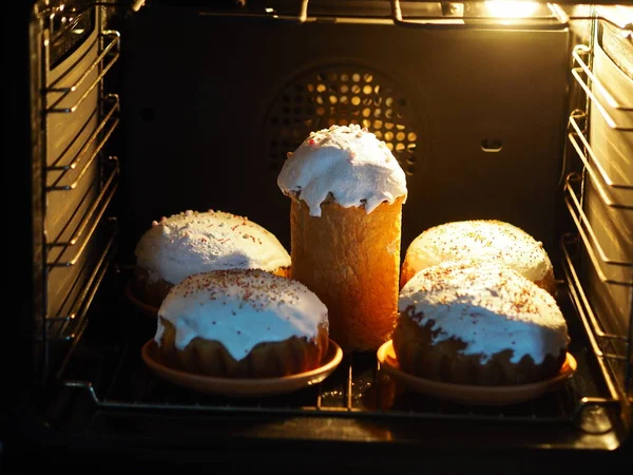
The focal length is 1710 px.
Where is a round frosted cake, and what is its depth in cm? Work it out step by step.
Pixel: (243, 326)
Opposite edges: (158, 322), (327, 328)
Size in pixels = √((327 - 158)² + (328 - 322)²) = 169 px
Physical size ≈ 14.7 cm
Distance = focal length × physical size / size in pixels = 1710 × 14.7 / 169 = 148.7 cm
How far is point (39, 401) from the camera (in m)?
1.414
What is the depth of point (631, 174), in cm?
151.5
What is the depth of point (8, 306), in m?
1.389
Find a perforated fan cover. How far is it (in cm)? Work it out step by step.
Pixel: (340, 110)
Opposite edges: (268, 113), (408, 111)
Size in pixels = √((408 - 268)² + (113 - 111)²) = 140 px
Physical size ≈ 14.1 cm
Distance = focal length × physical size / size in pixels = 1710 × 14.1 / 140 = 172.2 cm
